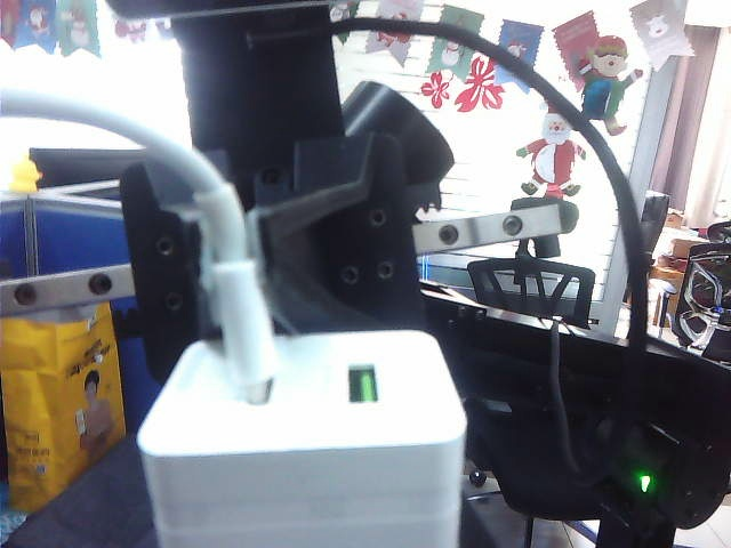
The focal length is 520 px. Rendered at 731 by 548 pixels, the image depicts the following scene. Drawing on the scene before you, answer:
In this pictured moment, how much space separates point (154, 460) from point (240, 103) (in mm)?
123

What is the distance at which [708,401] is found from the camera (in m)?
0.30

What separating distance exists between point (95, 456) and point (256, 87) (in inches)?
31.40

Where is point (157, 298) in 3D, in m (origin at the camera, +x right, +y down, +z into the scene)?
(-0.062, 0.007, 0.148)

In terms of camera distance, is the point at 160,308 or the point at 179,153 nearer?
the point at 179,153

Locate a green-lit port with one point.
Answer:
(362, 385)

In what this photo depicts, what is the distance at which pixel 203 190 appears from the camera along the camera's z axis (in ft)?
0.26

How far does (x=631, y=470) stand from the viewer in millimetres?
320

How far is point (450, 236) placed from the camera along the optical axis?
168 millimetres

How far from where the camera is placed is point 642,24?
1.64m

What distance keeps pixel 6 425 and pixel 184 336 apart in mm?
750

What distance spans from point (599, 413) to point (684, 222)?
13.886ft

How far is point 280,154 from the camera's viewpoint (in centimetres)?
16.6

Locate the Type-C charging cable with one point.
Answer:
[234, 309]

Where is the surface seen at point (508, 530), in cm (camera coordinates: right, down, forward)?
(49.5, 94.6, 193.3)

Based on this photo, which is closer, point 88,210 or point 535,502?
point 88,210

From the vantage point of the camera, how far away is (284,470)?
70 millimetres

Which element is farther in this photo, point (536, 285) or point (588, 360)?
point (536, 285)

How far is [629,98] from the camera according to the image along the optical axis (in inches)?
70.57
